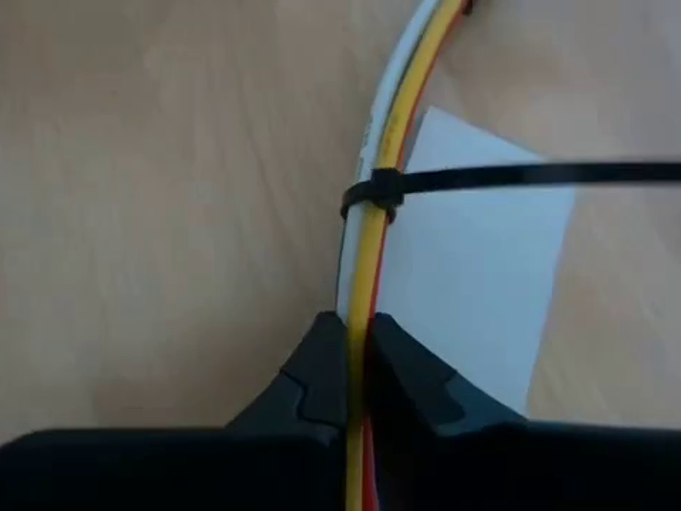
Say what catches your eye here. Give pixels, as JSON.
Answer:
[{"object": "cables", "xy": [376, 256]}]

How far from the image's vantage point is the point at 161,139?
13.4cm

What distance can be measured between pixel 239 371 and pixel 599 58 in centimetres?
17.5

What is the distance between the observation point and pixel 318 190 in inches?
5.64

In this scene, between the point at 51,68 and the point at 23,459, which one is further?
the point at 51,68

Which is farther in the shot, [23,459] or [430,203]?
[430,203]

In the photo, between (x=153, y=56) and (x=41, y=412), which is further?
(x=153, y=56)

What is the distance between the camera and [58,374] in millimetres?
115

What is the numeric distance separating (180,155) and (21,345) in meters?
0.068

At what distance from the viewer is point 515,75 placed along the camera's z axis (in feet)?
0.560

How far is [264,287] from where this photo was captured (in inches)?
5.22

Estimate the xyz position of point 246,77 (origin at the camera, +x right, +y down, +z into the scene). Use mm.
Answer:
(-31, -57, 146)

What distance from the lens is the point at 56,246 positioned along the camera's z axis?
0.121 metres

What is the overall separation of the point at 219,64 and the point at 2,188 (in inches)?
2.90

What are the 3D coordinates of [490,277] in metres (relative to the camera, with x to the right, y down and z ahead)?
(0.046, 0.007, 0.147)

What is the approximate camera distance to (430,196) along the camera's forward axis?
0.483ft

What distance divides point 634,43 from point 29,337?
234 mm

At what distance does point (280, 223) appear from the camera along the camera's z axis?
0.453 feet
